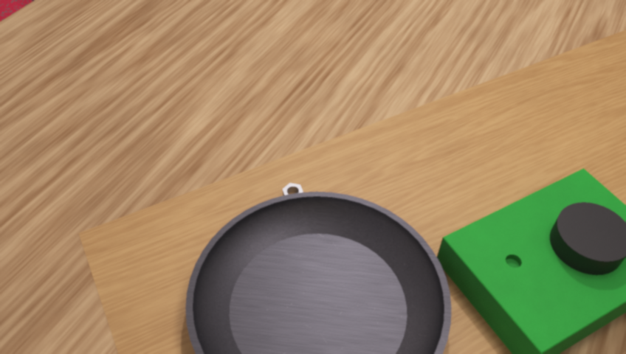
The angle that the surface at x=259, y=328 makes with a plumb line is 90 deg.
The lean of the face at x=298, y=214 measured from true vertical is 55 deg.
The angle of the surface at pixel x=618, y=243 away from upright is 90 deg.
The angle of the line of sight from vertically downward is 41 deg.
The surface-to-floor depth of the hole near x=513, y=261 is 5 mm.
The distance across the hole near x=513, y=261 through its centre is 10 mm.
